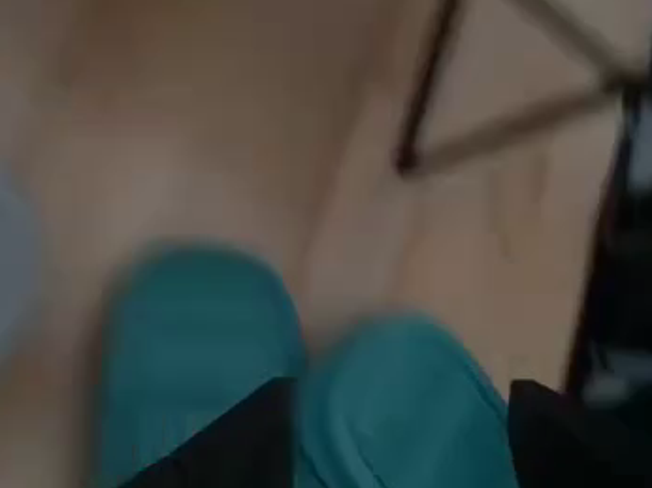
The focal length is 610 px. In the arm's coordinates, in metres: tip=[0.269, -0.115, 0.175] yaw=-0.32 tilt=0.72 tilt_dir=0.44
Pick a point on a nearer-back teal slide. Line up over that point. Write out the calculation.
Nearer-back teal slide: at (404, 406)
Spot straight below the gripper: (176, 399)
Offset right in the picture: about 0.089 m
Offset up in the picture: about -0.003 m
Picture right, in the arm's axes = (cos(yaw), sin(yaw)) = (cos(-0.32), sin(-0.32)) = (0.949, -0.315)
Picture up, in the arm's axes = (-sin(yaw), cos(yaw)) = (0.315, 0.949)
Move = offset right * picture right + offset up * picture up = 0.089 * (0.949, -0.315) + (-0.003) * (0.315, 0.949) = (0.084, -0.031) m
Goal = tip + move = (0.269, -0.115) + (0.084, -0.031) = (0.353, -0.146) m
Distance to move = sqrt(0.084^2 + (-0.031)^2) = 0.090 m
Lined up before moving (within 0.02 m)? 0.090 >= 0.02, so no
